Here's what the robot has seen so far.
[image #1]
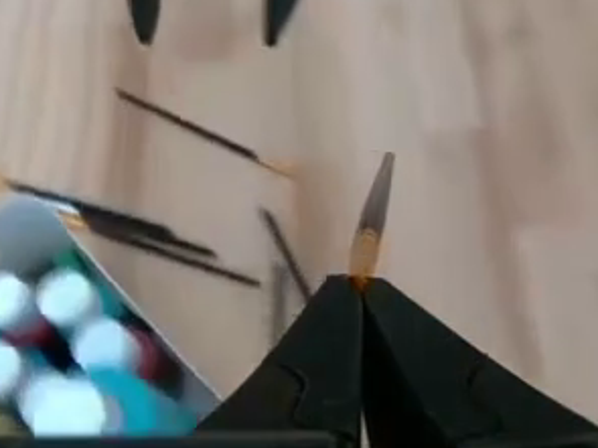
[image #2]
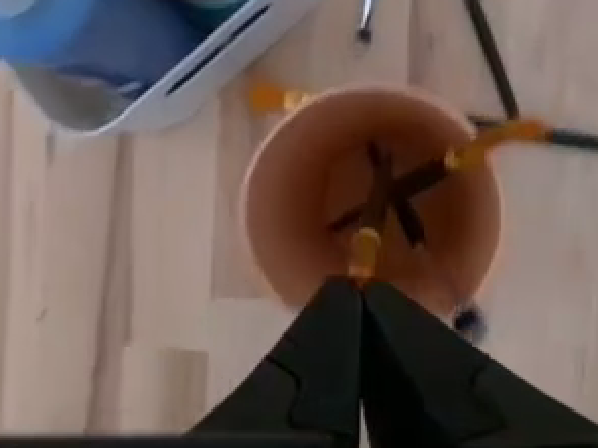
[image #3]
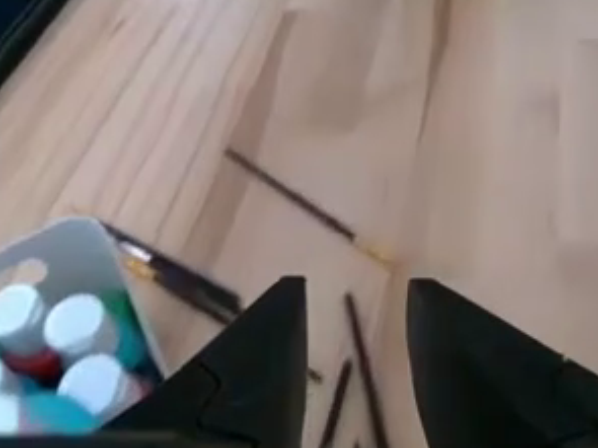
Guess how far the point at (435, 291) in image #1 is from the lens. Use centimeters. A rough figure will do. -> 42 cm
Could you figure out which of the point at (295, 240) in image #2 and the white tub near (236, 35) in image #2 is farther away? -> The white tub near (236, 35) in image #2
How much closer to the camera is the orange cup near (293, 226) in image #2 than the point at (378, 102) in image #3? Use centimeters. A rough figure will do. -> 25 cm
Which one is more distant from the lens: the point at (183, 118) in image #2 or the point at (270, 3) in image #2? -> The point at (183, 118) in image #2
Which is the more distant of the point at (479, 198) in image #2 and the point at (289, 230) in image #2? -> The point at (289, 230) in image #2
